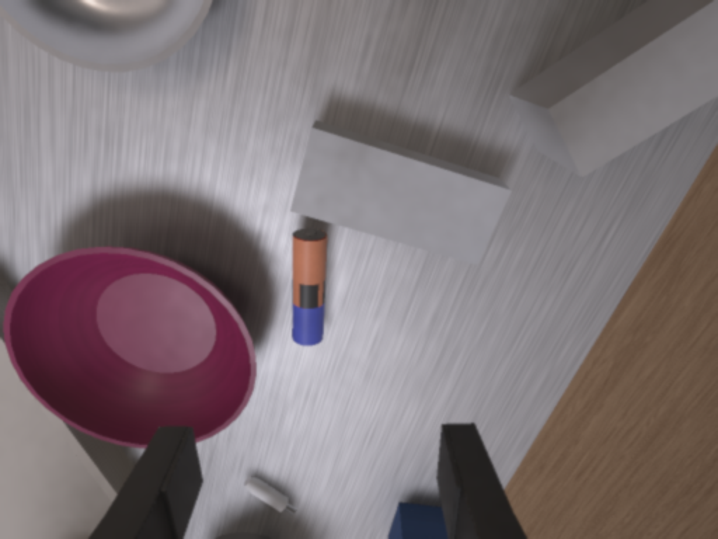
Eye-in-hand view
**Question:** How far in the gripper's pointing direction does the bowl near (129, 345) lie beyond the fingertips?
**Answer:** About 14.1cm along the axis.

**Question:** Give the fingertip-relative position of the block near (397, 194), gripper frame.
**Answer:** Move the gripper 3.1cm to the right, 3.9cm up and 12.0cm forward.

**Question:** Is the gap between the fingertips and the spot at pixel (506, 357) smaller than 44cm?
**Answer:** yes

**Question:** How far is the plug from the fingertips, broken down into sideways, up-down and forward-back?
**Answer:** 5.1cm to the left, 18.5cm down and 13.8cm forward.

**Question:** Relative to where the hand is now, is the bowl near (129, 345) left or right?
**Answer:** That's left.

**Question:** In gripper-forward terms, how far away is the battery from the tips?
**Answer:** Approximately 12.5cm.

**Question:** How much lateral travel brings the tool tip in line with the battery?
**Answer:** Just about 1.4cm to the left.

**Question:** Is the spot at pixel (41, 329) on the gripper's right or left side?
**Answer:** The answer is left.

